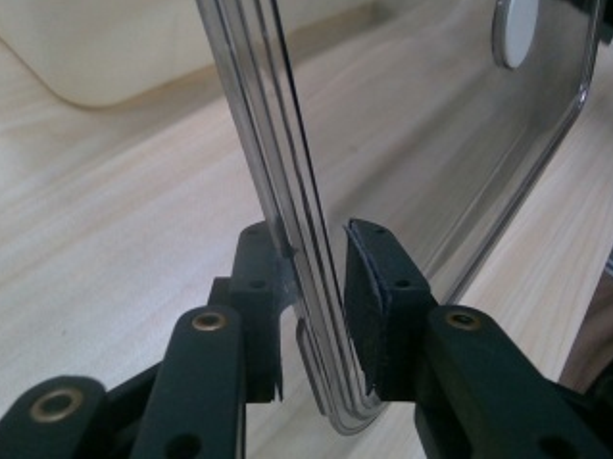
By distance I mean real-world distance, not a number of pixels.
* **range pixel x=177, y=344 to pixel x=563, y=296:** 24 centimeters
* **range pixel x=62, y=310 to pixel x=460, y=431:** 15 centimeters
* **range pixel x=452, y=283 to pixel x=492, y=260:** 4 centimeters
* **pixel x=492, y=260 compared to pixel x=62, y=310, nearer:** pixel x=62, y=310
